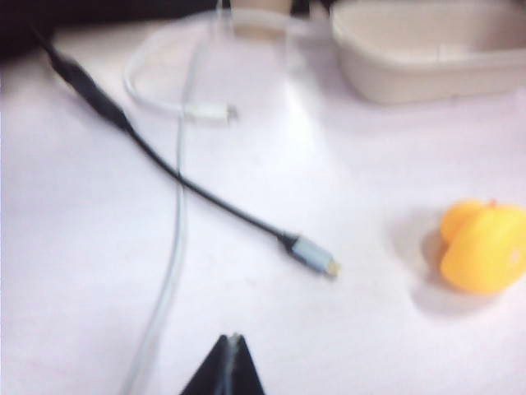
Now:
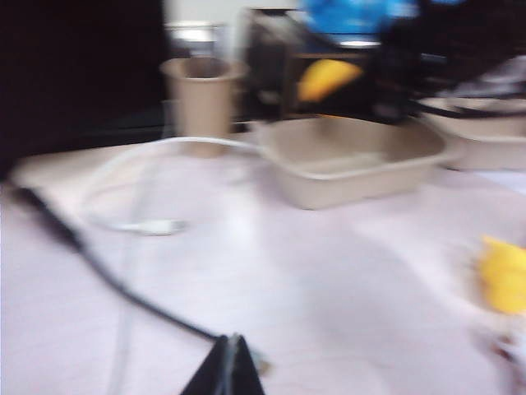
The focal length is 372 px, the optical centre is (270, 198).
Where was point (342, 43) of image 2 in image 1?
out of view
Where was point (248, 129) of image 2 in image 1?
[311, 10]
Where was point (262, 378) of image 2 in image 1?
[329, 280]
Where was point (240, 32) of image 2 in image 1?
out of view
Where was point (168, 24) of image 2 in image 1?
out of view
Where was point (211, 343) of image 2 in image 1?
[272, 239]
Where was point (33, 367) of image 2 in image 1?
[82, 245]
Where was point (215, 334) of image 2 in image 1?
[277, 230]
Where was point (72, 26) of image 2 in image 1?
out of view
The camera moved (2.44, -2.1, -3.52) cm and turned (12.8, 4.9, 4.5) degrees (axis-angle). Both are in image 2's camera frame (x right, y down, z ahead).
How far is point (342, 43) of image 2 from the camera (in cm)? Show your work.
Match in image 1: out of view, so can't triangulate
Depth ≈ 39.5 cm
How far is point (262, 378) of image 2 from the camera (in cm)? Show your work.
Match in image 1: (329, 280)
Lens distortion: small
With the camera's turn undone = (329, 280) rotated by (-12.8, -4.9, -4.5) degrees = (310, 368)
Shift in x = 310 - 262 = 48 px
Pixels from centre = 310 - 270 = 40 px
Depth = (focal length × move right - pixels from centre × move ahead) / shift = (372 × 2.44 - 40 × (-3.52)) / 48 = (907.68 - (-140.8)) / 48 = 1048.48 / 48 = 21.8 cm
